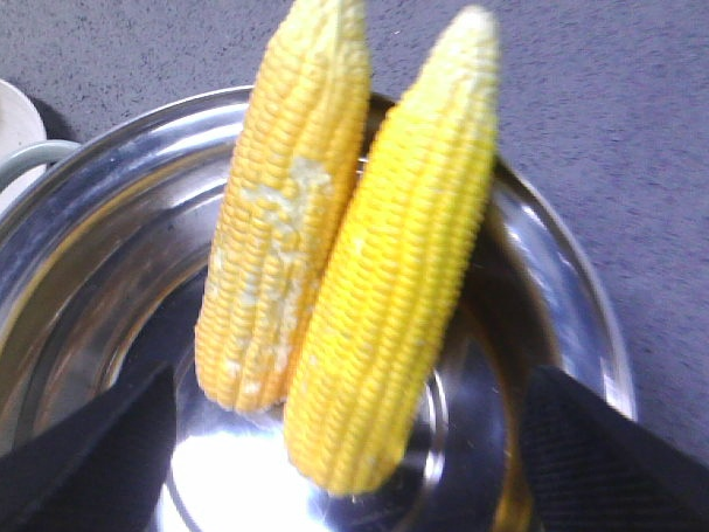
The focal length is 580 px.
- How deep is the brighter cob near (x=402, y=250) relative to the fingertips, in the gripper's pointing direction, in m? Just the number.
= 0.076
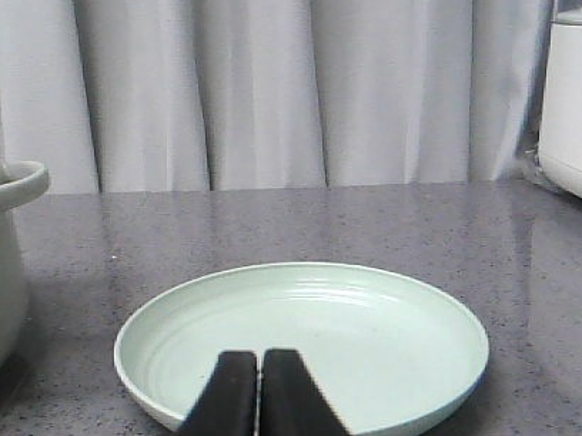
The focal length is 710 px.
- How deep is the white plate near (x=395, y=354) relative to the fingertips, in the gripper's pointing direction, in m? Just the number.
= 0.240
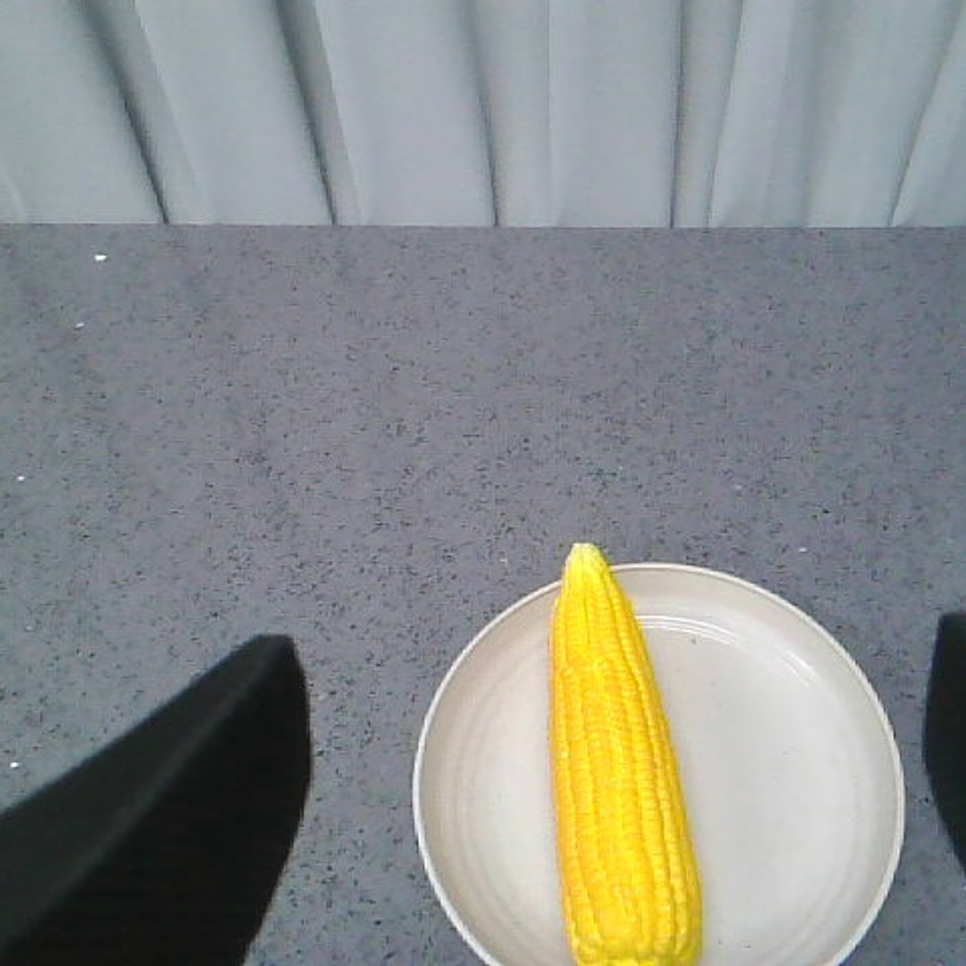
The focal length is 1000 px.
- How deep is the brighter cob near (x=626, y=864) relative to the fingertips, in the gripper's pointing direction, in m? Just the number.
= 0.174
